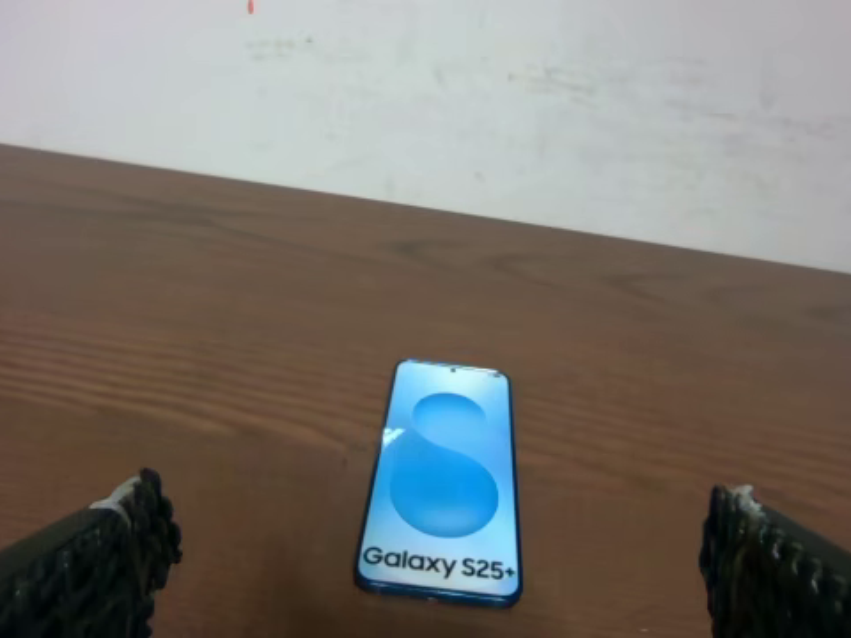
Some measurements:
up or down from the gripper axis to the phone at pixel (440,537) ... down
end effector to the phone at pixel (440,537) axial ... 0.125m
